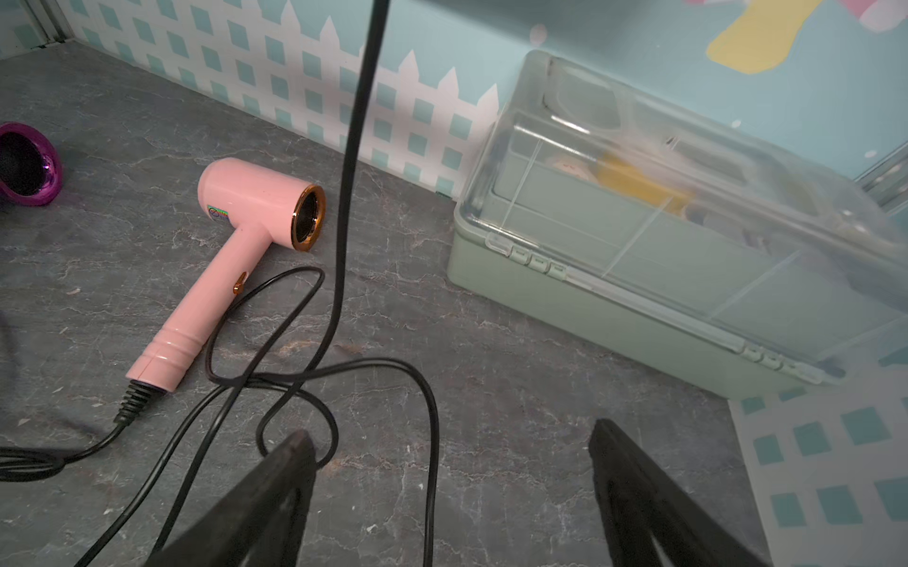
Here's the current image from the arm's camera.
> Along the tool's pointing axis, how far past the tip is the storage box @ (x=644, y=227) (inches)?
Close to 8.0 inches.
> Along the tool's pointing axis, how far past the tip is the pink hair dryer @ (x=272, y=205) (inches)?
Close to 10.6 inches.
> How much lateral travel brings the tool tip in line with the pink hair dryer @ (x=272, y=205) (inches)?
I'd say 7.4 inches to the left.
> Tell me which way, left or right, the TCP should go for the storage box.
The storage box? right.
